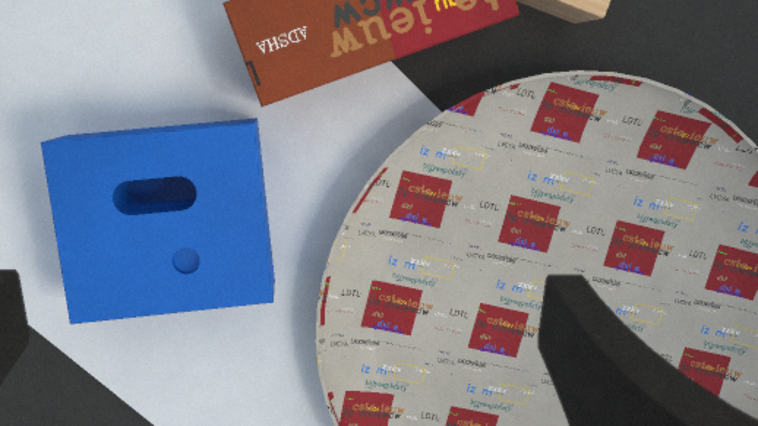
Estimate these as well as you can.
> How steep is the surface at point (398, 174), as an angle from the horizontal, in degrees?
26 deg
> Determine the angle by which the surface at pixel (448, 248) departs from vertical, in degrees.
90 deg
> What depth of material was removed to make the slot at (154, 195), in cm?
2.7 cm
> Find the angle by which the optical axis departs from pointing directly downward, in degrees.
13 deg
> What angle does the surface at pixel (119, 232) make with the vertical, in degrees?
90 deg
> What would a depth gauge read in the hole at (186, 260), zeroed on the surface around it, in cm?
0.4 cm
